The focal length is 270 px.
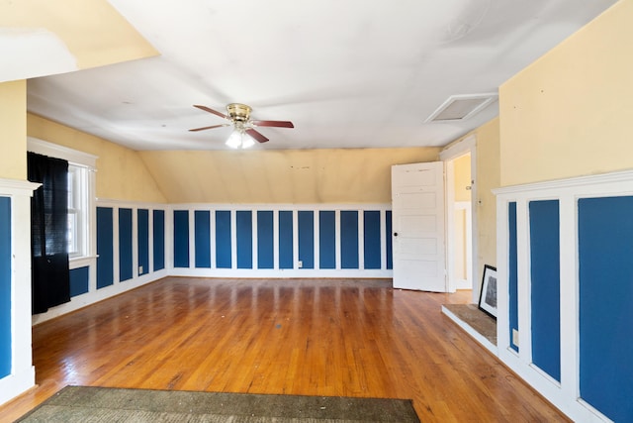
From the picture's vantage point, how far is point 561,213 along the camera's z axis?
1684mm

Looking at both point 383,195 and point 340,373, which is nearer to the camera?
point 340,373

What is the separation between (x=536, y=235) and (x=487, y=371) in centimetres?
117

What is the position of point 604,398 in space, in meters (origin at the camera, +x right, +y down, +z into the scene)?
(1.58, 1.02, 1.45)

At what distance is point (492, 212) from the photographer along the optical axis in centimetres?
307

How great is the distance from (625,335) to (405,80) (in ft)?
6.81

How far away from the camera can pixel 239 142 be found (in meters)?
2.71

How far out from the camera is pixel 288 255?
17.6ft

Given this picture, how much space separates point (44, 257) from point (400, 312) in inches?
167

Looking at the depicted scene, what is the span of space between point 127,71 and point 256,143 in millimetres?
1982

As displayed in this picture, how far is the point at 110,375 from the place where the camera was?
6.95 ft

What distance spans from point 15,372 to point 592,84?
13.7 feet

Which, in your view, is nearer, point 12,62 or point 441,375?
point 12,62

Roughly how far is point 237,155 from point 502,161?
3.72 m

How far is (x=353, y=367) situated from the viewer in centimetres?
221

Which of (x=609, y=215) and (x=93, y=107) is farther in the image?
(x=93, y=107)

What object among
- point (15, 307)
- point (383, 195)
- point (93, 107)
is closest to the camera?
point (15, 307)

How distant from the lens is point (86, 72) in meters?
2.03

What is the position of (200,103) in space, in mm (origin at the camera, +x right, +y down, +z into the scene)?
(-1123, -1041, 2566)

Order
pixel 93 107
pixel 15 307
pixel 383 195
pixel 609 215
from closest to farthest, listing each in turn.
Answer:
pixel 609 215 < pixel 15 307 < pixel 93 107 < pixel 383 195

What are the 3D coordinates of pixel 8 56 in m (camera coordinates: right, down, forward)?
(-1.67, -0.83, 1.44)

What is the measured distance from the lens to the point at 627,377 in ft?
4.43

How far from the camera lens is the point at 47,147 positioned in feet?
10.1
